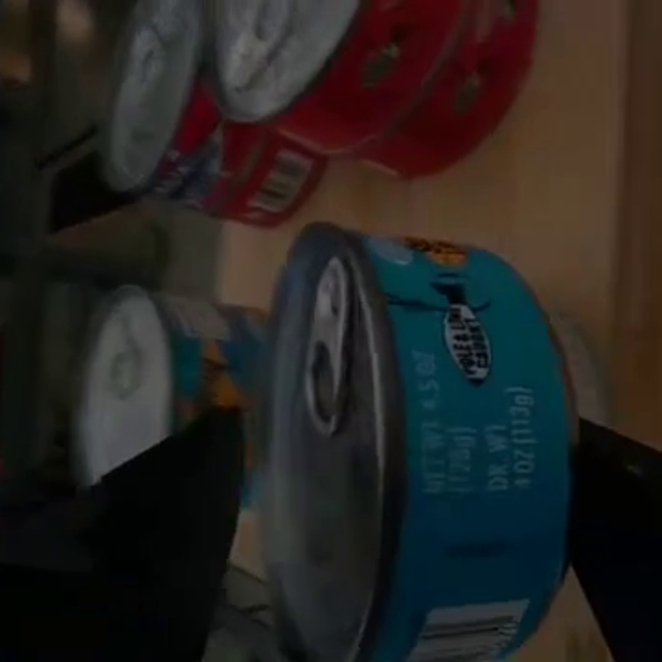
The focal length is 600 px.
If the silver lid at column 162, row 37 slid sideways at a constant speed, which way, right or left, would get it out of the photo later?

Right

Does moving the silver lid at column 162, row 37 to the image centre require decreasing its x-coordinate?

No

